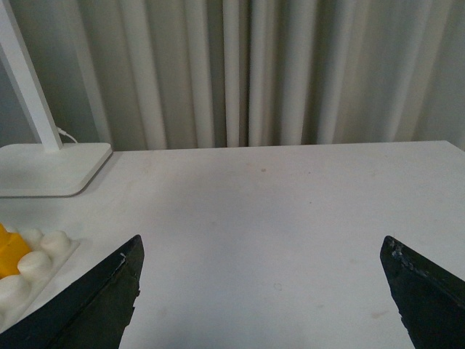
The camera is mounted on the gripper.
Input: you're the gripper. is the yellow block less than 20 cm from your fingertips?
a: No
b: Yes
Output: a
